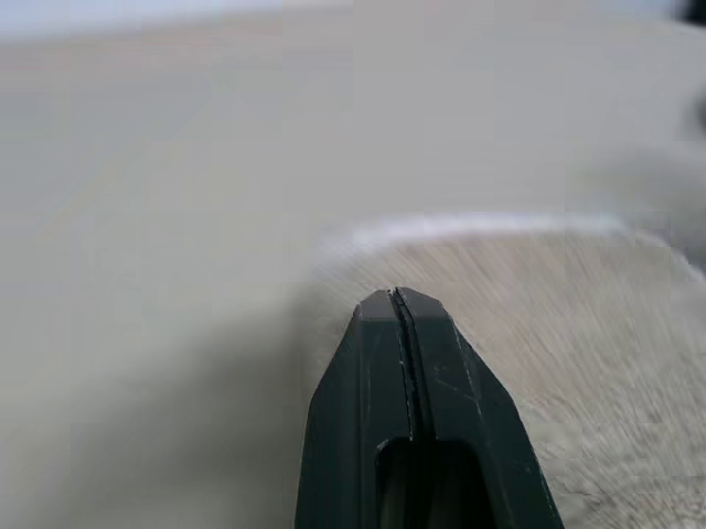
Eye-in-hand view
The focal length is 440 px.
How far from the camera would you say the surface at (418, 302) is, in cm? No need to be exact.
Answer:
8 cm.
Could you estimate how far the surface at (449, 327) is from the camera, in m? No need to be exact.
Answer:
Around 0.07 m.
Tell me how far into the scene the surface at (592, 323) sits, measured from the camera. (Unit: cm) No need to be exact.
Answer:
Around 11 cm.
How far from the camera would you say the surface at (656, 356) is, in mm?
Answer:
101 mm from the camera.
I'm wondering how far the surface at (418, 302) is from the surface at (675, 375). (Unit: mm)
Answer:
64 mm
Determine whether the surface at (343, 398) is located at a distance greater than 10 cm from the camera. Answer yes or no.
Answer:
no
